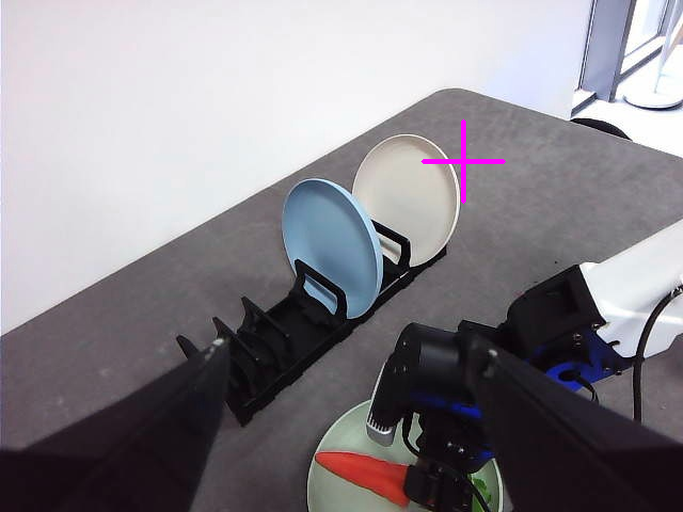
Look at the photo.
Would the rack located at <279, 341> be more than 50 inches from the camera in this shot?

No

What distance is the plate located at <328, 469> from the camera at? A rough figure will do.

Somewhere near 21 inches.

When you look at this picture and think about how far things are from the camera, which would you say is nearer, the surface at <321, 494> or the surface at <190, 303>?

The surface at <321, 494> is closest.

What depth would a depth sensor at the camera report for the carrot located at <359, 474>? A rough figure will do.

Somewhere near 20 inches.

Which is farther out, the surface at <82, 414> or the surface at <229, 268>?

It's the surface at <229, 268>.

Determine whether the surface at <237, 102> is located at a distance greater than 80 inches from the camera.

No

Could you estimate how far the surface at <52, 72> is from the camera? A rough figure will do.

Roughly 26 inches from the viewpoint.

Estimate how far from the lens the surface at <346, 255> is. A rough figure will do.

About 26 inches.

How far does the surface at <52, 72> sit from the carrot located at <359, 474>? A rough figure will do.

Approximately 25 inches.

